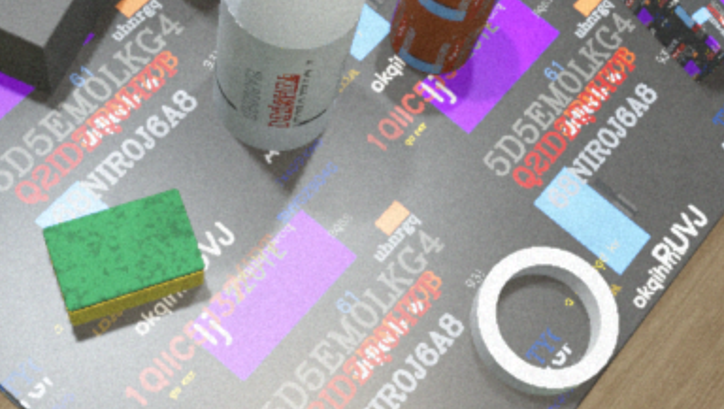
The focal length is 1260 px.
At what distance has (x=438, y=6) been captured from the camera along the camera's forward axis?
84.9 cm

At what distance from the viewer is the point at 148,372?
2.728 feet

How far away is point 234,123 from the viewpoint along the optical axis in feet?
2.892

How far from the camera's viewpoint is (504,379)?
0.859 meters

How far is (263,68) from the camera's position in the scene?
0.787 meters

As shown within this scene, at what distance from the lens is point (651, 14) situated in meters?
0.968

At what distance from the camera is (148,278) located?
0.814 meters

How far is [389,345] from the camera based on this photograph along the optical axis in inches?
33.90
